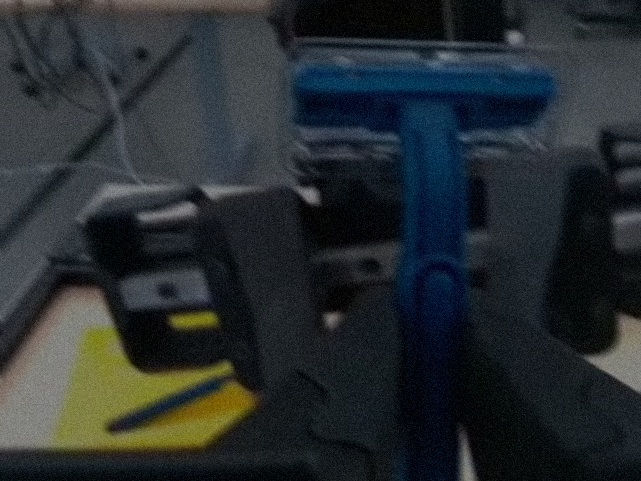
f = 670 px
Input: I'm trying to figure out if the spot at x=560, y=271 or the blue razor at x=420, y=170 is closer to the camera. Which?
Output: blue razor at x=420, y=170
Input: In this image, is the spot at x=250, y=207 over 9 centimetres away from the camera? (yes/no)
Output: yes
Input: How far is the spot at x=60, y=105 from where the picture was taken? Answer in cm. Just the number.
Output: 314.0
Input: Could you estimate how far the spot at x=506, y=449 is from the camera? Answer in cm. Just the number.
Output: 7.6
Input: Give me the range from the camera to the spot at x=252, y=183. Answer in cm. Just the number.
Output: 242.7
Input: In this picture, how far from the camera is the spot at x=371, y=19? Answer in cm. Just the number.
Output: 16.9
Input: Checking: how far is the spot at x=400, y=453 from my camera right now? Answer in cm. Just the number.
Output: 9.6
